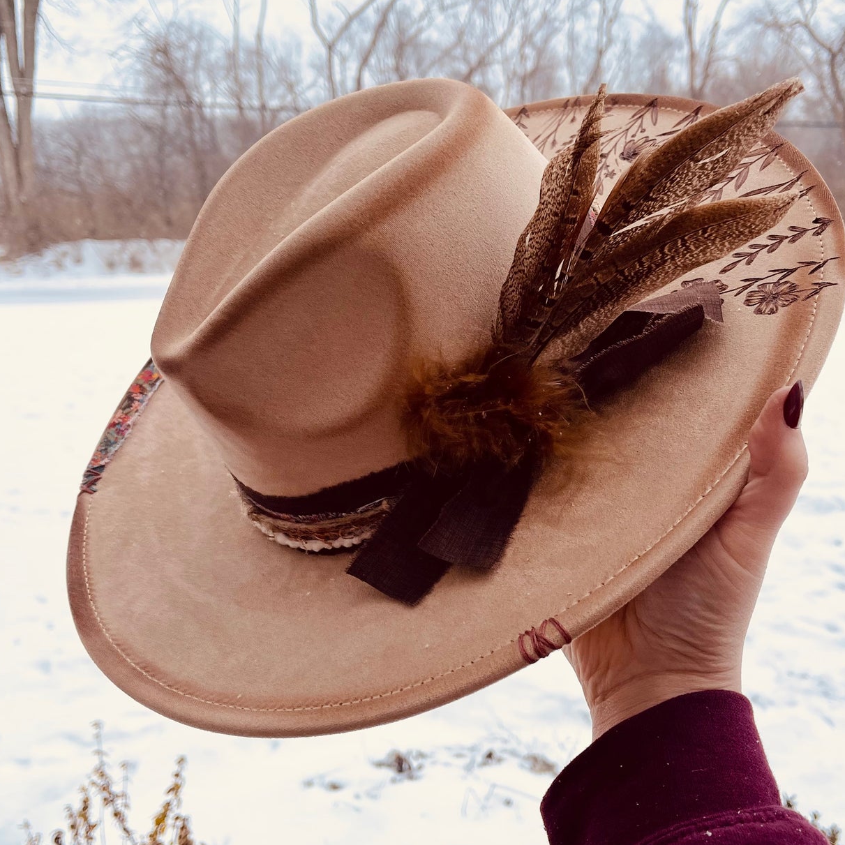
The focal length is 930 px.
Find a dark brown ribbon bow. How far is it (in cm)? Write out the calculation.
Location: (500, 488)
Edge pixels: (371, 586), (712, 284)
Apparent size = √((712 − 371)² + (586 − 284)²) = 456 px
Actual size ≈ 18.5 cm
Depth = focal length × actual size ÷ apparent size = 930 × 18.5 ÷ 456 = 37.7 cm
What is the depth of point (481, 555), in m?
0.360
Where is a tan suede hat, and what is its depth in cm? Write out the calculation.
Location: (442, 396)
Edge pixels: (87, 648), (797, 86)
Apparent size = √((797 − 87)² + (648 − 86)²) = 906 px
Actual size ≈ 36.5 cm
Depth = focal length × actual size ÷ apparent size = 930 × 36.5 ÷ 906 = 37.5 cm
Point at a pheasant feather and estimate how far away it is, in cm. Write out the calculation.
Location: (553, 234)
Edge pixels: (514, 345), (602, 86)
Apparent size = √((602 − 514)² + (345 − 86)²) = 274 px
Actual size ≈ 10.4 cm
Depth = focal length × actual size ÷ apparent size = 930 × 10.4 ÷ 274 = 35.3 cm
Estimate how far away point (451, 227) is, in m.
0.364
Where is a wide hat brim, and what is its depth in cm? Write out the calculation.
Location: (564, 541)
Edge pixels: (119, 683), (842, 289)
Apparent size = √((842 − 119)² + (683 − 289)²) = 823 px
Actual size ≈ 34.3 cm
Depth = focal length × actual size ÷ apparent size = 930 × 34.3 ÷ 823 = 38.8 cm
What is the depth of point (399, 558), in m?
0.373
